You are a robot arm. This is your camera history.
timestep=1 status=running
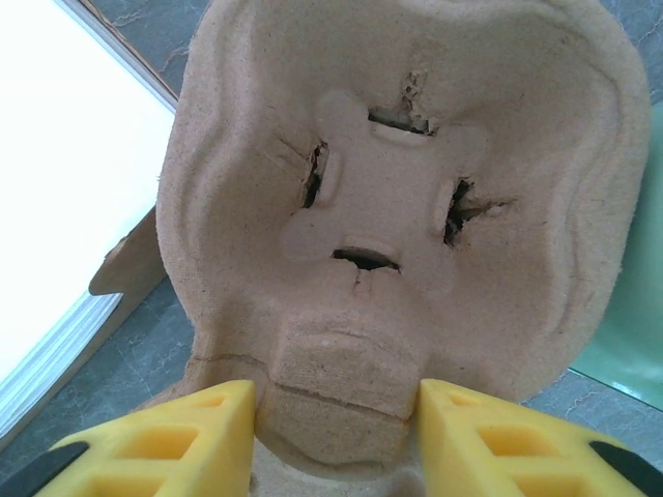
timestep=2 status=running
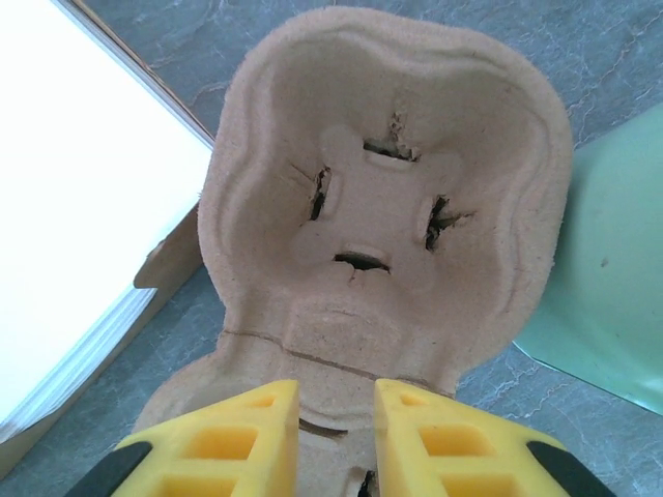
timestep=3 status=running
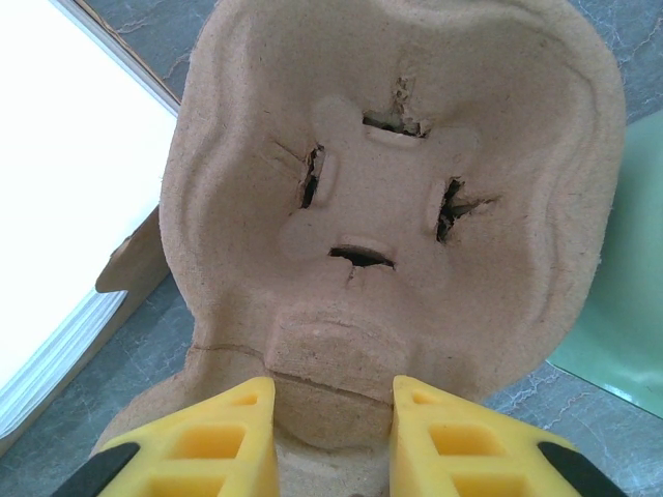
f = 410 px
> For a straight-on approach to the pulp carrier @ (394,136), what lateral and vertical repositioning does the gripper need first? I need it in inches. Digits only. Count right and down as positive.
[+0.7, -1.9]
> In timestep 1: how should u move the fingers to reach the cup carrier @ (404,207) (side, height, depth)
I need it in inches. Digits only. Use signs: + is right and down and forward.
[+0.8, -1.1, +2.0]
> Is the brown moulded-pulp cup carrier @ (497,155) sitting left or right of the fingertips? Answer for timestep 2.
right
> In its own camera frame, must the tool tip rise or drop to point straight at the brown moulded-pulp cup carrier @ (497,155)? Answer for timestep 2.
up
